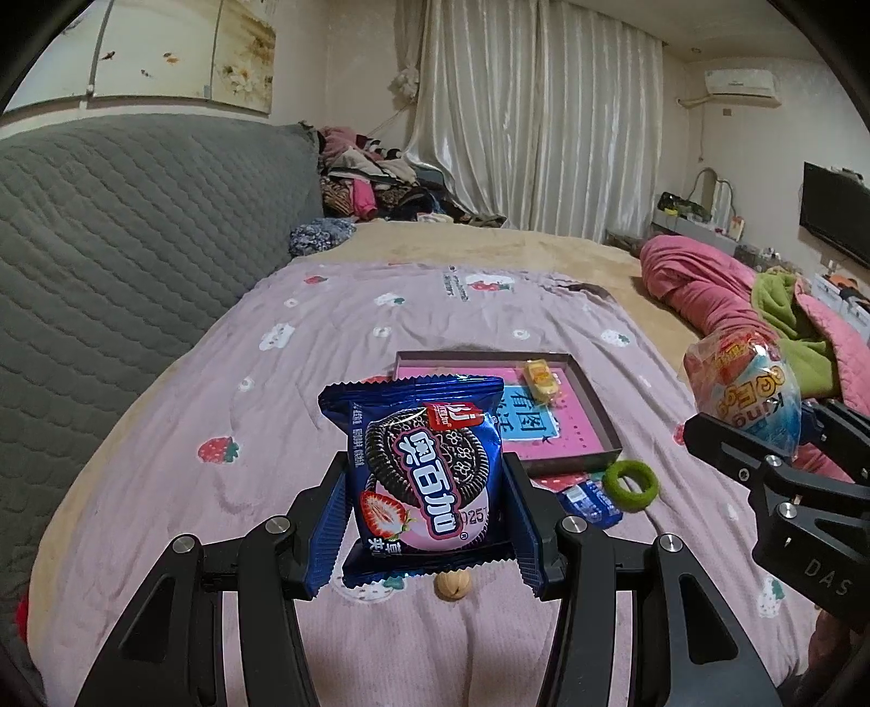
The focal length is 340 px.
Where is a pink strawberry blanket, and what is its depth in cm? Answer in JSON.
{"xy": [699, 280], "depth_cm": 73.6}
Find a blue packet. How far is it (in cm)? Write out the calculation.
Pixel: (424, 440)
Edge pixels: (347, 485), (501, 464)
Size in pixels = √((501 - 347)² + (485 - 464)²) = 155 px
Actual size ≈ 5.0 cm
Depth = focal length × actual size / size in pixels = 340 × 5.0 / 155 = 11.0 cm
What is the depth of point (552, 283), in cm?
90.6
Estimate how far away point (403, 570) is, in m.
0.093
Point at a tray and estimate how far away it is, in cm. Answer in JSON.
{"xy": [569, 435], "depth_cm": 44.4}
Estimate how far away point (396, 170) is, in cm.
184.3
